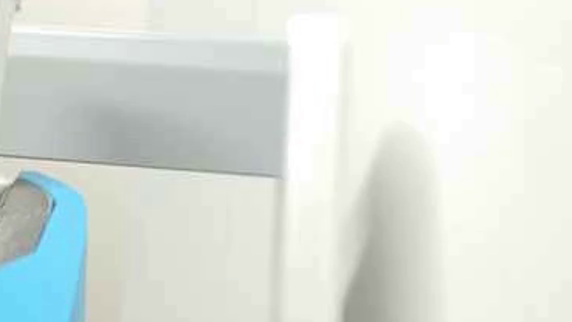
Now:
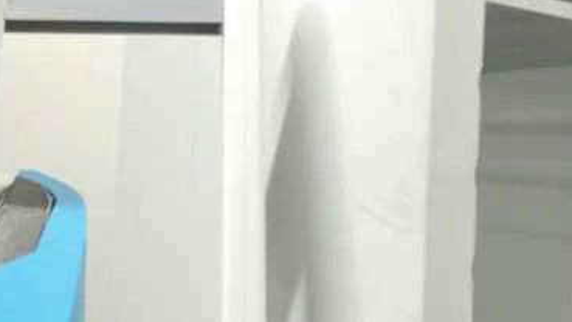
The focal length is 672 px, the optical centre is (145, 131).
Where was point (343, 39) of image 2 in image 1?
[453, 201]
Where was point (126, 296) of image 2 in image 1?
out of view
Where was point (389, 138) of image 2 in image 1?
out of view
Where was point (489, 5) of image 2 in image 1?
out of view
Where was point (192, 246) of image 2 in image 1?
out of view
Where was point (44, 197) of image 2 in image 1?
on the gripper
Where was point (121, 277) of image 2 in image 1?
out of view
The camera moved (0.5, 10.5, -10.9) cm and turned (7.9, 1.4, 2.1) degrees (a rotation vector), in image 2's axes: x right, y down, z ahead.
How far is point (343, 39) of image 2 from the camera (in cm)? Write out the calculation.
In image 1: (453, 201)
Lens distortion: small
With the camera's turn undone = (453, 201) rotated by (-7.9, -1.4, -2.1) degrees = (444, 284)
Parallax in y = 284 − 39 = 245 px
Pixels from centre = 284 − 131 = 153 px
Depth = (focal length × move down − pixels from centre × move ahead) / parallax = (672 × 10.5 − 153 × (-10.9)) / 245 = (7056 − (-1667.7)) / 245 = 8723.7 / 245 = 35.6 cm
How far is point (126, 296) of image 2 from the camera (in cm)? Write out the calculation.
In image 1: out of view, so can't triangulate
Depth by eye ≈ 59.4 cm
